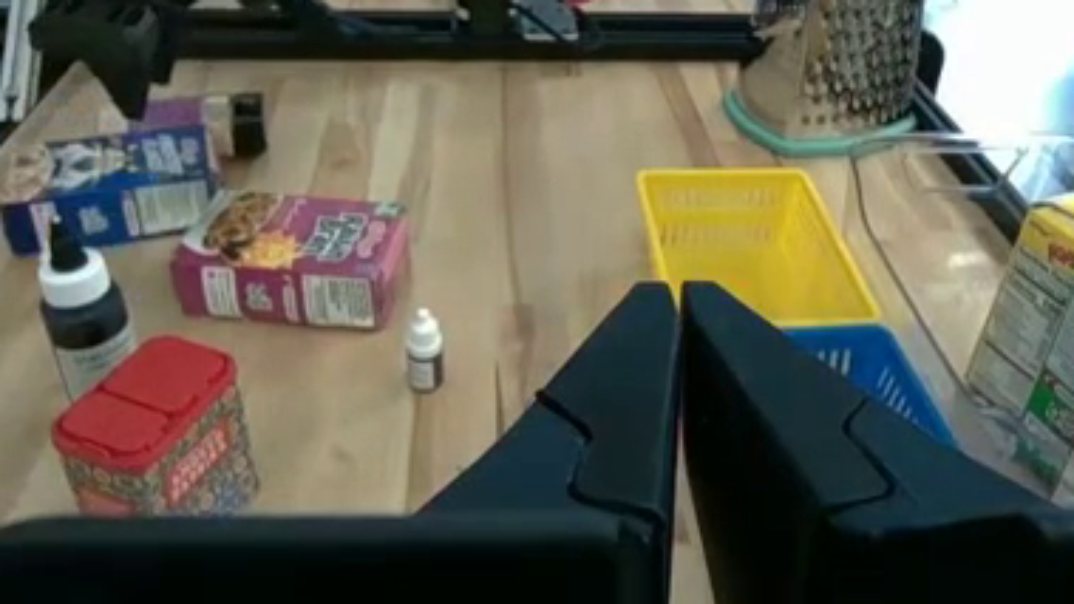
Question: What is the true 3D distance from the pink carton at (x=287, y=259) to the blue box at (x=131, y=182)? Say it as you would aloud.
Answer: thirteen centimetres

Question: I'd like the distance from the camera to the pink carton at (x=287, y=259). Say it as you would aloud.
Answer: fifty-two centimetres

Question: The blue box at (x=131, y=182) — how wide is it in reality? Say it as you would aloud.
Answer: seven centimetres

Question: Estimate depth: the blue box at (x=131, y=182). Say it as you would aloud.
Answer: fifty-six centimetres

